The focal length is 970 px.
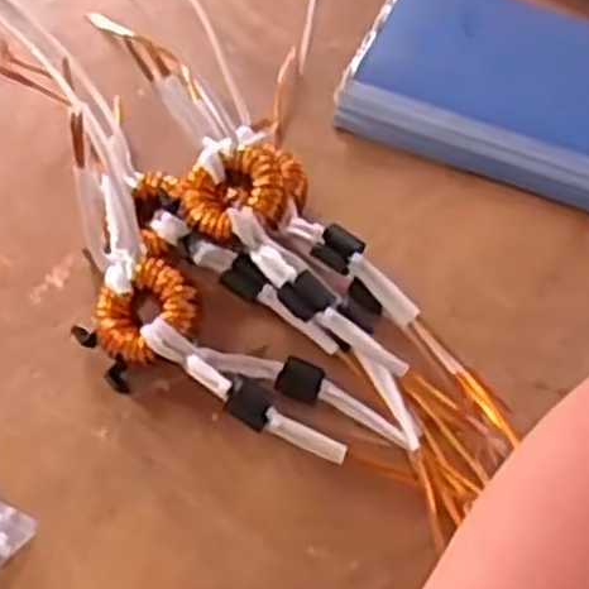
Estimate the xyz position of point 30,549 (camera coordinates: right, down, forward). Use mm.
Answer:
(-176, 169, 660)

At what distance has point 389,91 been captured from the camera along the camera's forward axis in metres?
0.899

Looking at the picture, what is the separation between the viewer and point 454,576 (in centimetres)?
36.5

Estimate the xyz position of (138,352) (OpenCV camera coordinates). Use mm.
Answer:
(-113, 41, 707)

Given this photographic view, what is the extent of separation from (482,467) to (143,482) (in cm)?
24.4

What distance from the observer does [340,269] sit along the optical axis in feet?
2.457

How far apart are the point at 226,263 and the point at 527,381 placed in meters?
0.249

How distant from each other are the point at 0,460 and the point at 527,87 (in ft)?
1.913

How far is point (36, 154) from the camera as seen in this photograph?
0.864 metres

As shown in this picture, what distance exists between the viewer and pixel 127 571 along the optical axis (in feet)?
2.144

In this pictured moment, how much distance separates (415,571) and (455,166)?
14.63 inches

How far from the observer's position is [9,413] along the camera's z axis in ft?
2.347

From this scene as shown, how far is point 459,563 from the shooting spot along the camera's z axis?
367 mm

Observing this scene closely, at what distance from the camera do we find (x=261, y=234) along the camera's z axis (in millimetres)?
715

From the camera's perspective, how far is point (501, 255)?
0.828 m

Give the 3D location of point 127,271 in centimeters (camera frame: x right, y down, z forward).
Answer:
(-12.3, -1.8, 71.2)

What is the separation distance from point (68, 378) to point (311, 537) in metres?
0.215
